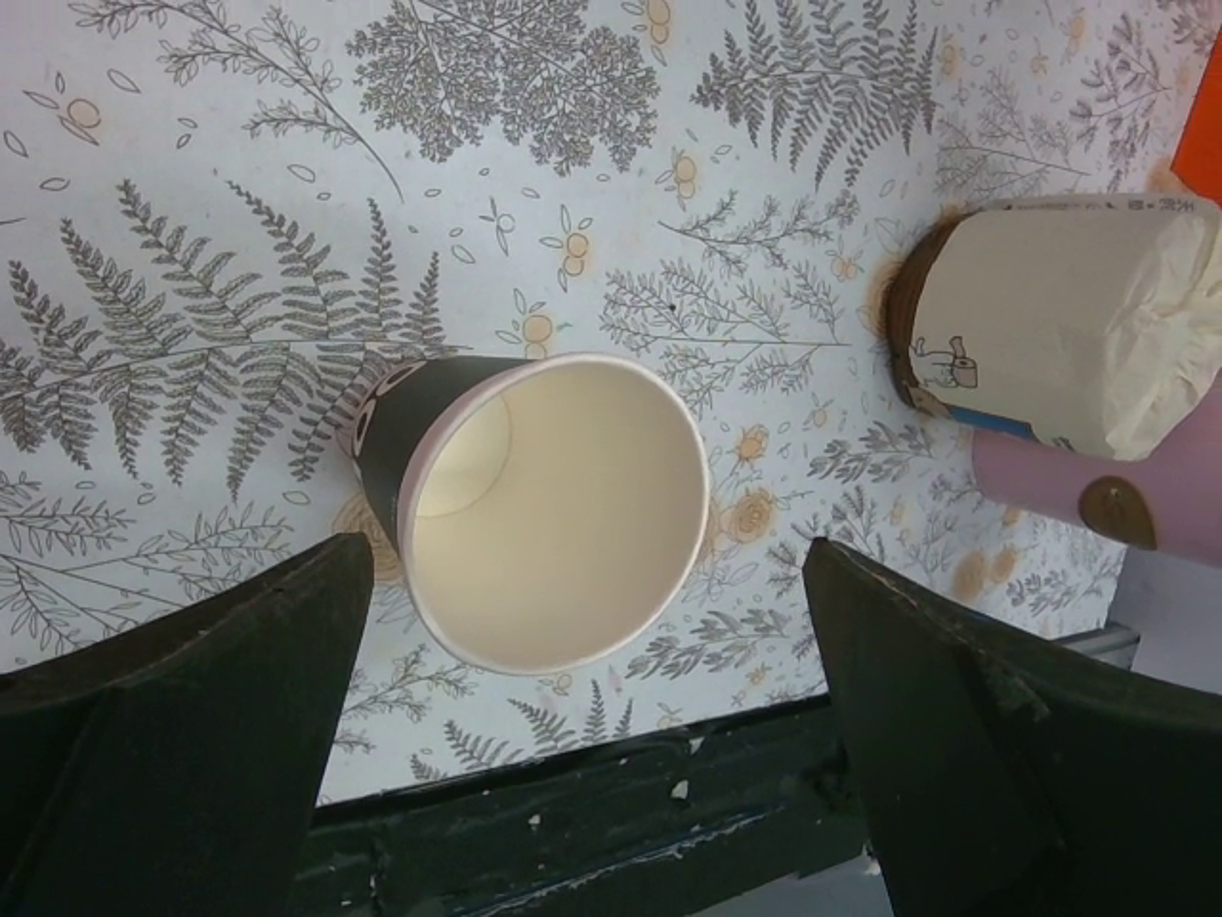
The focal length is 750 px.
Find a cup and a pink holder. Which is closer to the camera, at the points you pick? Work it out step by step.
Cup: pixel (537, 488), depth ≈ 27.9 cm
Pink holder: pixel (1159, 505), depth ≈ 38.9 cm
Comparison: 27.9 < 38.9
Closer: cup
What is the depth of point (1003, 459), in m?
0.460
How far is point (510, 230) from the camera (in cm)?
28.1
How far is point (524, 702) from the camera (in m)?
0.338
